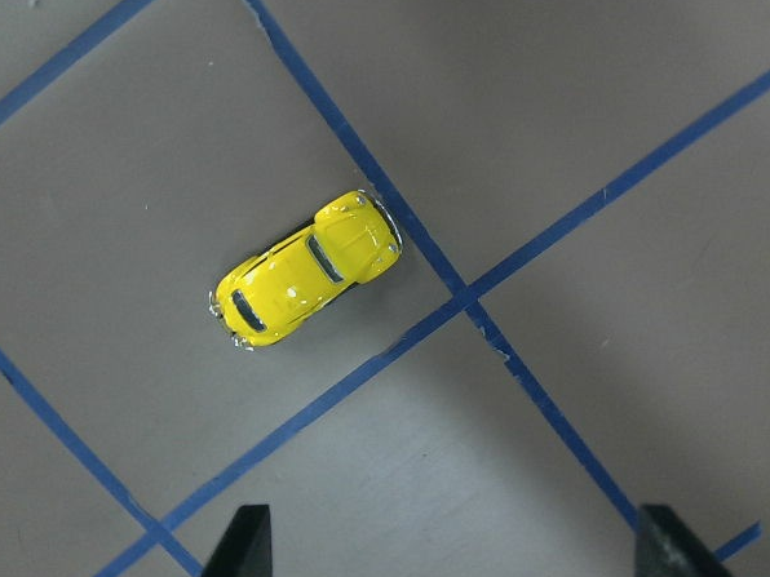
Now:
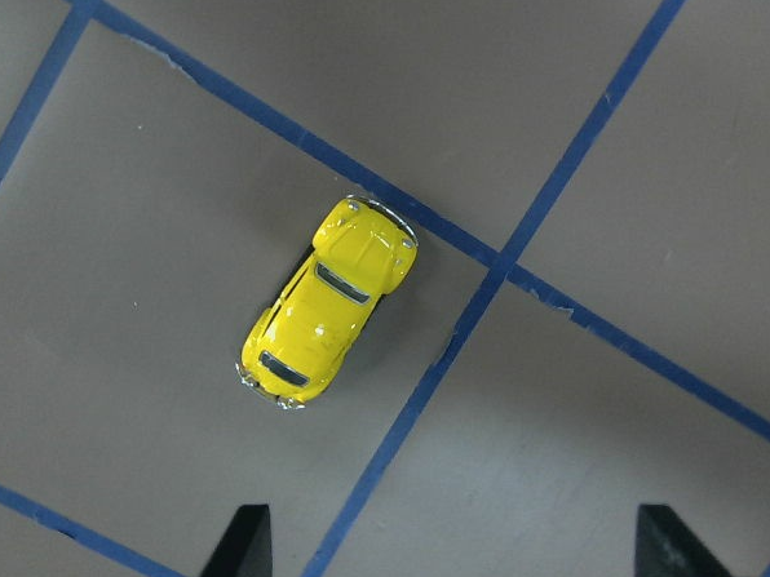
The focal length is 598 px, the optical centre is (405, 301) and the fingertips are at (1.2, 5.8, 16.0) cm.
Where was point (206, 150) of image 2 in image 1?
[257, 105]
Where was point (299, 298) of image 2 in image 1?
[284, 258]
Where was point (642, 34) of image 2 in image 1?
[653, 152]
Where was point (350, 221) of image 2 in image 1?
[352, 211]
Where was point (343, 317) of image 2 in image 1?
[314, 287]
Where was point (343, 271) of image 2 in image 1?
[329, 250]
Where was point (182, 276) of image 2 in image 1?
[195, 202]
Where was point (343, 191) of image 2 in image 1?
[356, 184]
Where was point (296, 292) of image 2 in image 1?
[284, 252]
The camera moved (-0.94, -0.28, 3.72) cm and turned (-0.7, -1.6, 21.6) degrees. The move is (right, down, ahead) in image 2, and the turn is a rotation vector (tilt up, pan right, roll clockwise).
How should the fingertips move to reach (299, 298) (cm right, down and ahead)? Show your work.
Same point in image 1: (284, 258)
Lens distortion: small
Corrected for the turn = (284, 258) rotated by (0.7, 1.6, -21.6) degrees = (292, 295)
Disparity in x = 292 - 299 = -7 px, too small to triangulate
Depth ≈ 27.6 cm
Right of the camera = (x - centre x) * depth / focal length = (299 - 405) * 27.6 / 598 = -4.9 cm
Down from the camera = (y - centre y) * depth / focal length = (298 - 301) * 27.6 / 598 = -0.1 cm
Offset = (right, down, depth) - fingertips = (-4.9, -0.1, 27.6) - (1.2, 5.8, 16.0) = (-6.1, -5.9, 11.6) cm
Would closing now pinch that exact spot? no
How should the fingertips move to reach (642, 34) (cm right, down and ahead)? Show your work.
Same point in image 1: (653, 152)
Lens distortion: small
Corrected for the turn = (653, 152) rotated by (0.7, 1.6, -21.6) degrees = (598, 57)
Disparity in x = 598 - 642 = -44 px
Pixels from centre = 598 - 405 = 193 px
Depth = (focal length * move right - pixels from centre * move ahead) / disparity = (598 * (-0.94) - 193 * 3.72) / (-44) = (-562.12 - 717.96) / (-44) = -1280.08 / (-44) = 29.1 cm
Right of the camera = (x - centre x) * depth / focal length = (642 - 405) * 29.1 / 598 = 11.5 cm
Down from the camera = (y - centre y) * depth / focal length = (34 - 301) * 29.1 / 598 = -13.0 cm
Offset = (right, down, depth) - fingertips = (11.5, -13.0, 29.1) - (1.2, 5.8, 16.0) = (10.3, -18.8, 13.1) cm
Would closing now pinch that exact spot? no
